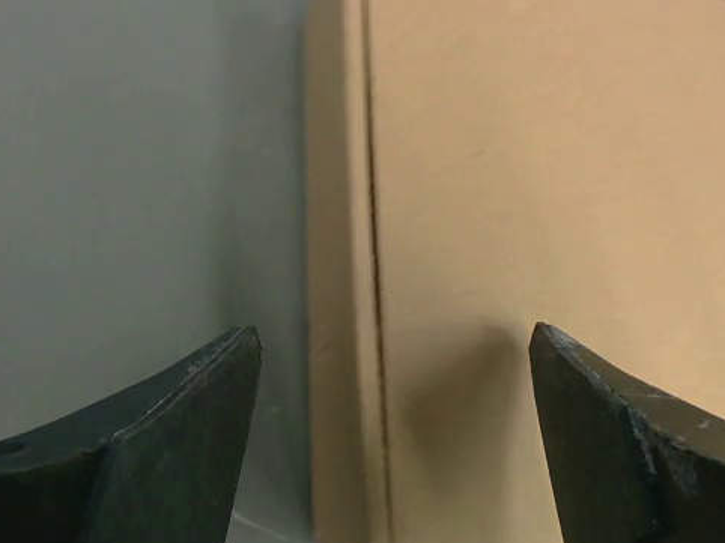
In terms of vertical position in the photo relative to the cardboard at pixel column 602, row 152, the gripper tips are further down.
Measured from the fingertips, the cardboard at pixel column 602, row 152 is 88 mm away.
